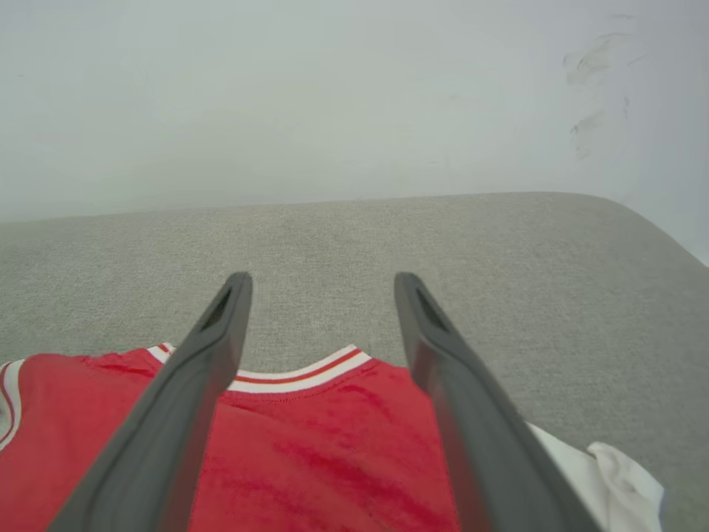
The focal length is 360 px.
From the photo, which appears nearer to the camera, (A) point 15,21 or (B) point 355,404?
(B) point 355,404

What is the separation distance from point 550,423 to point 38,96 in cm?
75.3

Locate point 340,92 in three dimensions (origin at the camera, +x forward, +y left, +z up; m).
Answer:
(0.526, 0.021, 0.256)

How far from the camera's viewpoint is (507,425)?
69 mm

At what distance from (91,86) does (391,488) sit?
644 millimetres

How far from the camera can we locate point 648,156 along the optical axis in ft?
2.024

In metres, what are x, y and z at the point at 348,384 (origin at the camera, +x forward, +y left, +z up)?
(0.227, 0.004, -0.074)

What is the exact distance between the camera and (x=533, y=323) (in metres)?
0.279

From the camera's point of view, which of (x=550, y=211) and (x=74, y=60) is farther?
(x=74, y=60)

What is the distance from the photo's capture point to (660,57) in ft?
1.729

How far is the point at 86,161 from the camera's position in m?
0.560

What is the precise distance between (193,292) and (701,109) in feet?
2.533

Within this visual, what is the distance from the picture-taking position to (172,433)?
6.0 centimetres

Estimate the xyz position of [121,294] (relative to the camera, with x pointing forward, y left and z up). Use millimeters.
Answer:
(301, 208, -25)

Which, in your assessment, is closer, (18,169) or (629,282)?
(629,282)

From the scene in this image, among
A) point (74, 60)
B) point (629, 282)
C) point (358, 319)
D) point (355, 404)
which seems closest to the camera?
point (355, 404)

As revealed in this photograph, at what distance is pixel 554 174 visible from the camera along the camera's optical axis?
0.626 m

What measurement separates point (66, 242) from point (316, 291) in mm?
318

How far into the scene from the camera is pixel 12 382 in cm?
20.7

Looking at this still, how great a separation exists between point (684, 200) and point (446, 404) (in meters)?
0.832

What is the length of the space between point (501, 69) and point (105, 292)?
0.574 metres

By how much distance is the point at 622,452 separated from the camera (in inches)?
8.20

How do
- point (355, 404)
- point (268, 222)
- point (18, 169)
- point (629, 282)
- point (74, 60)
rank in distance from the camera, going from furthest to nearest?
point (18, 169), point (74, 60), point (268, 222), point (629, 282), point (355, 404)
